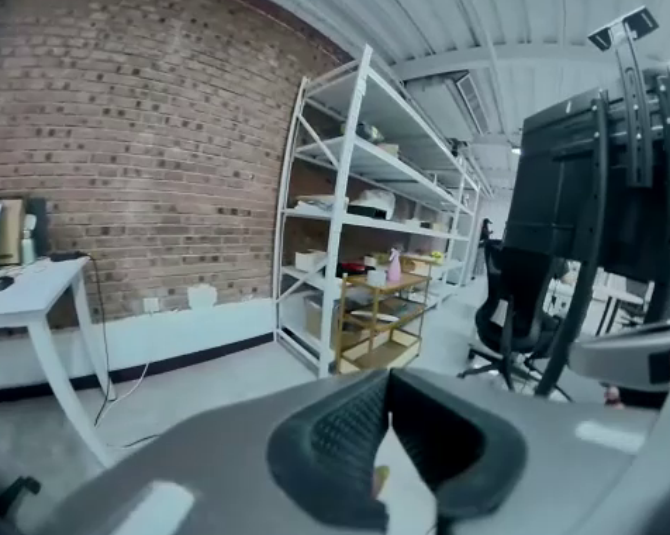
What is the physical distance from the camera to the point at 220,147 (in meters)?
1.148

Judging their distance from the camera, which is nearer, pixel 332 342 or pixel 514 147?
pixel 332 342

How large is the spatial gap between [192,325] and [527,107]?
3.970 metres

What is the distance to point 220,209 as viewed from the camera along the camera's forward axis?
4.141 ft

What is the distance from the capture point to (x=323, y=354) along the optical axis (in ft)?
3.987

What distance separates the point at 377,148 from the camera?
43.56 inches

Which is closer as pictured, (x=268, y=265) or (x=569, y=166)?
(x=569, y=166)

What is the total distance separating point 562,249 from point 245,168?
1662 mm

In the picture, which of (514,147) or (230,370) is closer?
(230,370)

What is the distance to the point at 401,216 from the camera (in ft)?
8.407

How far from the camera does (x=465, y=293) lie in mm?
3359

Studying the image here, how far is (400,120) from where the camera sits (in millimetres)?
1368

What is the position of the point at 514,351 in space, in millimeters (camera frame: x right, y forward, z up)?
(1028, 920, -513)

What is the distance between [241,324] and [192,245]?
2.039 ft

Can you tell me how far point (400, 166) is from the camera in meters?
1.295

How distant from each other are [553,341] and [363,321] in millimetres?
1193

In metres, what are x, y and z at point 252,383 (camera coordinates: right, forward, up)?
(-0.519, 1.202, -0.693)

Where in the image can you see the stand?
(596, 227)
